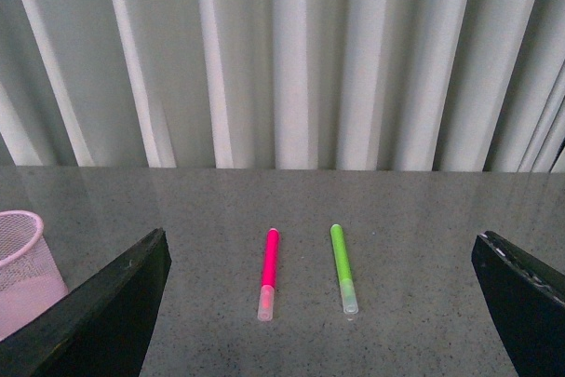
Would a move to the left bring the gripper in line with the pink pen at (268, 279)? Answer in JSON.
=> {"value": true}
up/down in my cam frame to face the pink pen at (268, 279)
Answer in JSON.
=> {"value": "down"}
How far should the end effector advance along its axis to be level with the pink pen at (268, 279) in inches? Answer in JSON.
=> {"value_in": 8.6}
